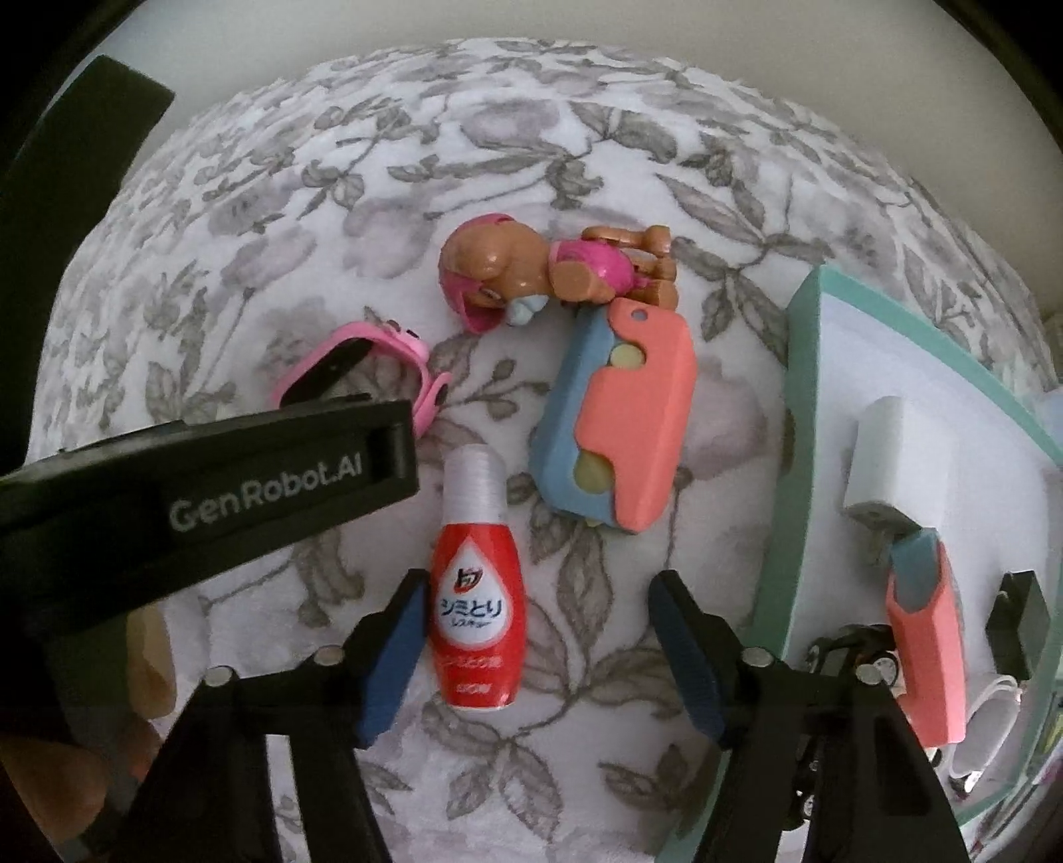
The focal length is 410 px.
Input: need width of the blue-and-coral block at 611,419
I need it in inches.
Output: Around 1.7 inches
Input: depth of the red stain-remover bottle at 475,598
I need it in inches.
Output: Around 4.0 inches
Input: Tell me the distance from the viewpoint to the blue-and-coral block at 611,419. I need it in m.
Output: Around 0.111 metres
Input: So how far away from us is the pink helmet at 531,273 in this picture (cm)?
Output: Around 11.2 centimetres
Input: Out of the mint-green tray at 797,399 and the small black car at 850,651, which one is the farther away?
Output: The mint-green tray
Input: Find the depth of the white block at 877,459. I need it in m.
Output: Around 0.103 metres
